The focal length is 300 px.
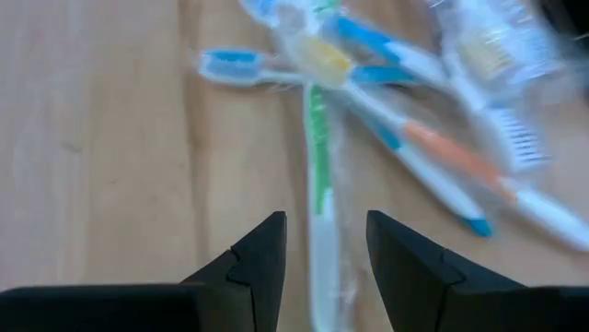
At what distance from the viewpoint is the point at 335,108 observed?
155 millimetres

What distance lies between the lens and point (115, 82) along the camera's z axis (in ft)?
0.505

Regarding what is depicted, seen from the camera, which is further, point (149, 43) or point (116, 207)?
point (149, 43)

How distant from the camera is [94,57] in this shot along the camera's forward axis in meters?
0.158

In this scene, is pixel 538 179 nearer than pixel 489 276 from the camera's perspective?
No

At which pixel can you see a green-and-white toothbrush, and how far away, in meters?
[319, 185], 0.138 meters

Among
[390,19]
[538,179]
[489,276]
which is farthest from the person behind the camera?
[390,19]

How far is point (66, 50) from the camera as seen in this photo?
158mm

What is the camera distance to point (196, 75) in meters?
0.159

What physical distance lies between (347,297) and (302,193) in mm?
50

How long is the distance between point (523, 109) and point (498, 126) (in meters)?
0.035

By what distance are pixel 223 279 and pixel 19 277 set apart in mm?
119

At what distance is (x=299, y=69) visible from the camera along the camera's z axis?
0.156 meters

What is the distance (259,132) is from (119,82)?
0.078m

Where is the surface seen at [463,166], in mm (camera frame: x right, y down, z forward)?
(82, -1, 145)

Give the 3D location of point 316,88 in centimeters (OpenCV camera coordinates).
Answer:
(1.0, -4.1, 15.1)

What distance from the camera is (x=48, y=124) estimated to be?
0.144m

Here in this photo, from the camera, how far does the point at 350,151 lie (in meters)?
0.151
